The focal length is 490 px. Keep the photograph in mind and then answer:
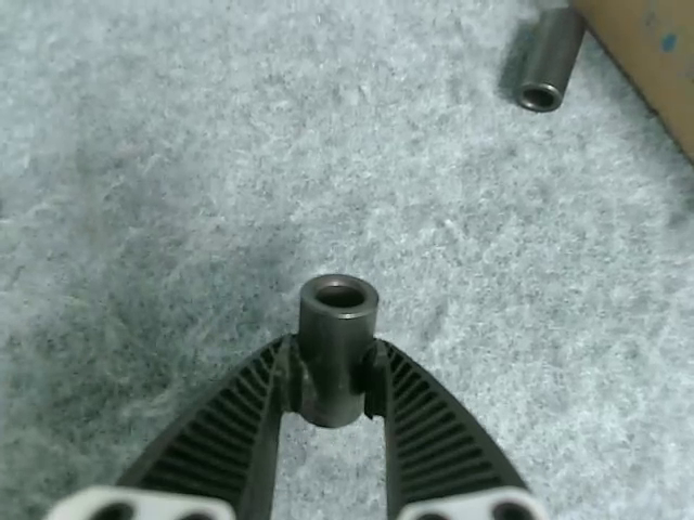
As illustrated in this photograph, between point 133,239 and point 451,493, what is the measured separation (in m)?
0.155

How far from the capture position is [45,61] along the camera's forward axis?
0.212 metres

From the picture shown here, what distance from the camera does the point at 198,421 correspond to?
0.090 meters

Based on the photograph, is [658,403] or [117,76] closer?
[658,403]

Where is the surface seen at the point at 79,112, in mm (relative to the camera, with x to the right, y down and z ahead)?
(-116, -62, 204)

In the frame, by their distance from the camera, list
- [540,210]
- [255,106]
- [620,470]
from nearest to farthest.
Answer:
1. [620,470]
2. [540,210]
3. [255,106]

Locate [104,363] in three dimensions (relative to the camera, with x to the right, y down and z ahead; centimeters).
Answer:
(-9.2, 3.7, 17.7)

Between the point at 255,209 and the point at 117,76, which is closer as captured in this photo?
the point at 255,209

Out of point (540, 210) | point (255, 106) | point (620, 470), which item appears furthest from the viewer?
point (255, 106)

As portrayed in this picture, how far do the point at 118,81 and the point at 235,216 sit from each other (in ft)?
0.269

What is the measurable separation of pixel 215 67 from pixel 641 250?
17.7cm

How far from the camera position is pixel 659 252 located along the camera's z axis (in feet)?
0.550

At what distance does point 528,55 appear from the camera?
183 mm

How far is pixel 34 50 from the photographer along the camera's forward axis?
21.4 centimetres

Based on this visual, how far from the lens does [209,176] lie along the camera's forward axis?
19.1 centimetres

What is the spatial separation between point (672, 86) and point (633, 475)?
5.05 inches

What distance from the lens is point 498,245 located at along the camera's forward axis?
0.569ft

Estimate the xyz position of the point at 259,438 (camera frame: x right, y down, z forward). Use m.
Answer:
(-0.018, 0.033, 0.090)

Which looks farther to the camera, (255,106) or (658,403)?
(255,106)

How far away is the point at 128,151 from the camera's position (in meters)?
0.197

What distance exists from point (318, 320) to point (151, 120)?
0.437ft

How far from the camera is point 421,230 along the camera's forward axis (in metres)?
0.177
